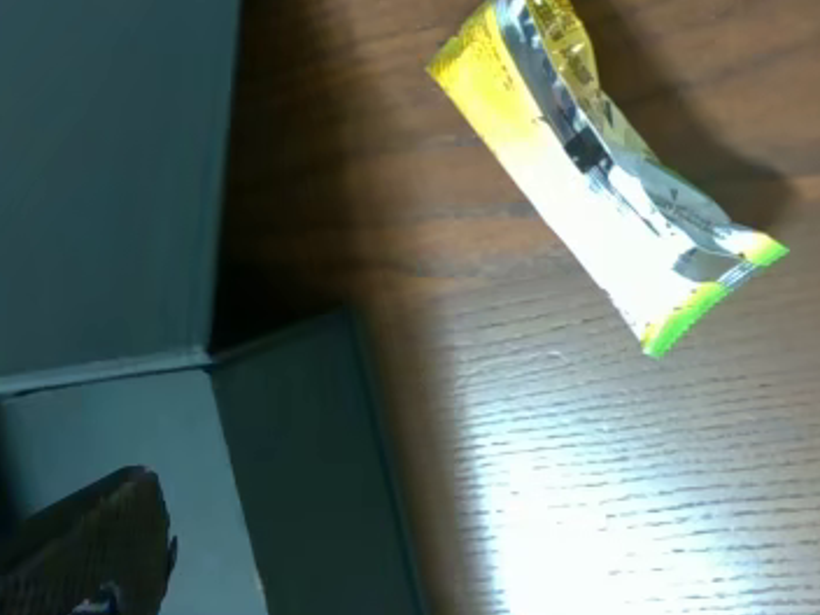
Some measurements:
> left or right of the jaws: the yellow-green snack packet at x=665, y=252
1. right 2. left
1
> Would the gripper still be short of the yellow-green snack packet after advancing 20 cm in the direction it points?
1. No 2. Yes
1
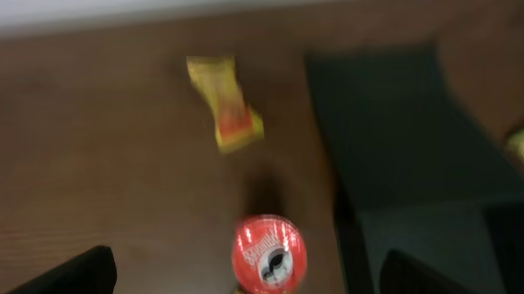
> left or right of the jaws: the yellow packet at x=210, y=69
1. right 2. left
2
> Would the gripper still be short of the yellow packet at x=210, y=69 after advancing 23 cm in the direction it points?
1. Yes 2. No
1
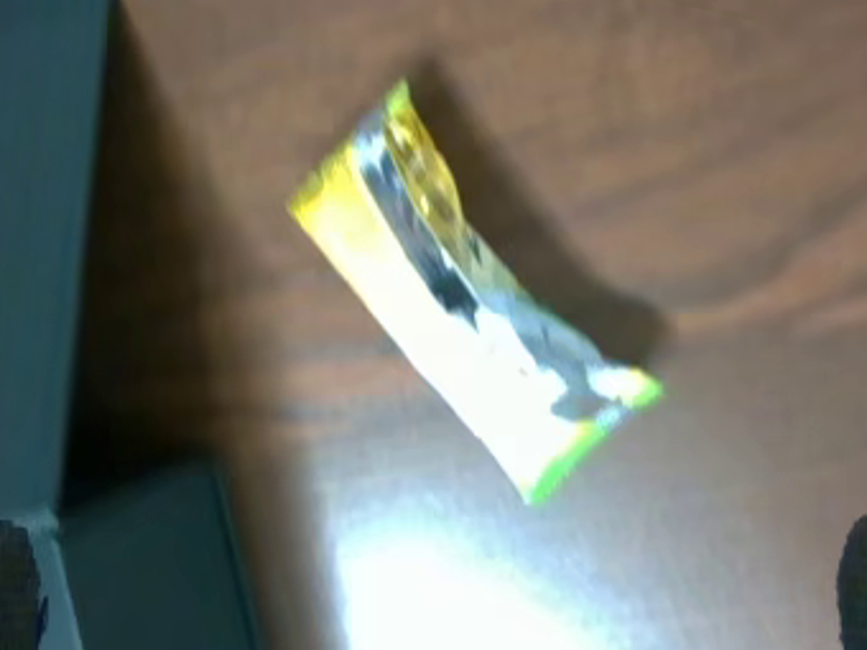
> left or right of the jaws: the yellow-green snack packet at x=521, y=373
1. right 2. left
1
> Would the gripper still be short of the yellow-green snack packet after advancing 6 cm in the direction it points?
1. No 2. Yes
2
